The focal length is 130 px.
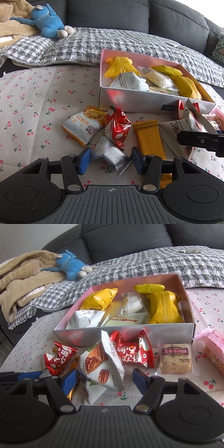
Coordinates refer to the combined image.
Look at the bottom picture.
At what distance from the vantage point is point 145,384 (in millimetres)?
93

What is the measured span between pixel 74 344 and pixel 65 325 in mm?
56

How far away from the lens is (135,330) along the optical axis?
0.554ft

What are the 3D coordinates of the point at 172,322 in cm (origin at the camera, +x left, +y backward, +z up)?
(-8.6, -16.8, 2.0)

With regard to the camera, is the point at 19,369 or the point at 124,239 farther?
the point at 124,239

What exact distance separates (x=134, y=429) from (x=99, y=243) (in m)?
0.927

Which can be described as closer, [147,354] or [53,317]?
[147,354]

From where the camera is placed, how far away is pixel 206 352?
0.445 feet

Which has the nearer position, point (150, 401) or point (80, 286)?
point (150, 401)

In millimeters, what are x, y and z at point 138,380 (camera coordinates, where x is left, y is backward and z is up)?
(-24, -109, -40)

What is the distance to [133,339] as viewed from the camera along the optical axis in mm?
178

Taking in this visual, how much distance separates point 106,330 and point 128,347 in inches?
1.73

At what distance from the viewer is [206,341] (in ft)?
0.426

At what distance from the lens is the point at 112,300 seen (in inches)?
13.23

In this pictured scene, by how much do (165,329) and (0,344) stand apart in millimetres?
2673

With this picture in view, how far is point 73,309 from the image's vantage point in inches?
11.72

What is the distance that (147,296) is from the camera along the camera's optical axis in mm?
246
